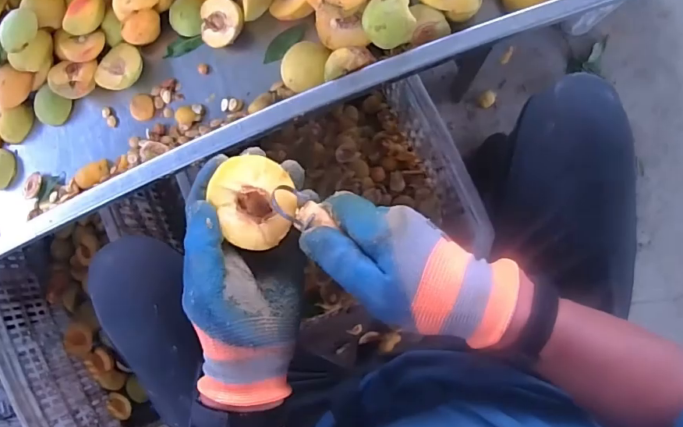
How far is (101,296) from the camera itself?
433 mm

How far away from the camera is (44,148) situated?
53.4 cm

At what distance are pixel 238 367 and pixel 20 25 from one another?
478 millimetres

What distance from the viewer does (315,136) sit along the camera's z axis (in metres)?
0.871

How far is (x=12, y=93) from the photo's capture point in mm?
505

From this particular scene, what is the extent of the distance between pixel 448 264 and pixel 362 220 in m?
0.068

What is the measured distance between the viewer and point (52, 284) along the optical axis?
0.888m

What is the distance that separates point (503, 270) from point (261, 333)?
0.183m

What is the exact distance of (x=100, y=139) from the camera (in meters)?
0.525

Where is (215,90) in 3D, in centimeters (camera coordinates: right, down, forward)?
(-14.3, -13.9, 52.0)

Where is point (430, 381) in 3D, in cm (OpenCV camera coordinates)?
(8.5, 16.0, 43.2)

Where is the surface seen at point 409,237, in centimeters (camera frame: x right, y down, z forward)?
(4.7, 1.6, 33.1)

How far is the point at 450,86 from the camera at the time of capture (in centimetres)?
95.7

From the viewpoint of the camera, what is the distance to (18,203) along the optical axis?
53.5 centimetres

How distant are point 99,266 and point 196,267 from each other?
0.176 m

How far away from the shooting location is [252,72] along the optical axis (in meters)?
0.522
